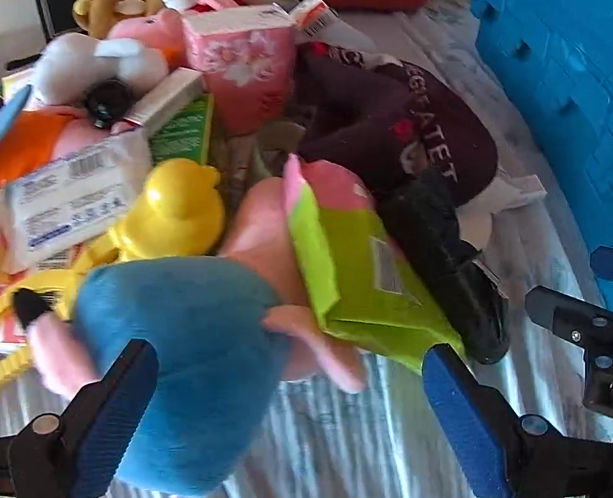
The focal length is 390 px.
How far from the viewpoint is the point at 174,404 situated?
121mm

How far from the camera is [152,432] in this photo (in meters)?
0.118

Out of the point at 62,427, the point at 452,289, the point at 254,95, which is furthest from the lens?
the point at 254,95

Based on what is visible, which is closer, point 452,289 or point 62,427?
point 62,427

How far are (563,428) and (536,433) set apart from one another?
24.8cm

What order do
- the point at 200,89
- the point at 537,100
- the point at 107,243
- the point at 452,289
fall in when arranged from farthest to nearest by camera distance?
the point at 537,100 > the point at 200,89 > the point at 452,289 > the point at 107,243

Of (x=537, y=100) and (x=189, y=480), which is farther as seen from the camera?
(x=537, y=100)

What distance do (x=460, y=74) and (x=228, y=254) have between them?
0.467 metres

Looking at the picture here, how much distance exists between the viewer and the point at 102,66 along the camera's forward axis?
10.10 inches

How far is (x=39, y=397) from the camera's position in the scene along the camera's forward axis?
8.17 inches

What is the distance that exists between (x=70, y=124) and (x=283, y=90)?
0.623ft

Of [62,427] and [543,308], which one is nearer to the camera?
[62,427]

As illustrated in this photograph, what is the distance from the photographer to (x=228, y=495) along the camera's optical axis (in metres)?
0.198

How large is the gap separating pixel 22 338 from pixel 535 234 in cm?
43.0

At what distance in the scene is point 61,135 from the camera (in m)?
0.245

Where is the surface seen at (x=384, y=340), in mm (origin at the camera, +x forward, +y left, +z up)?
(170, -36, -41)

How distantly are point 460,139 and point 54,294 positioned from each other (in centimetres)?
29.0

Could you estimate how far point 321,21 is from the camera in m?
0.338

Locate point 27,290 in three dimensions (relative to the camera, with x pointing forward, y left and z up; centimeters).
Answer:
(13.6, 12.1, -1.9)

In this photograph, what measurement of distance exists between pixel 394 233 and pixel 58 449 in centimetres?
20.4

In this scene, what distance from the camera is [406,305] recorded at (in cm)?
17.5

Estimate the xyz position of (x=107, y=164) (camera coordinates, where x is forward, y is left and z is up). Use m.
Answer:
(0.225, 0.130, 0.055)

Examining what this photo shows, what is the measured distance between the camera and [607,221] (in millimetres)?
291
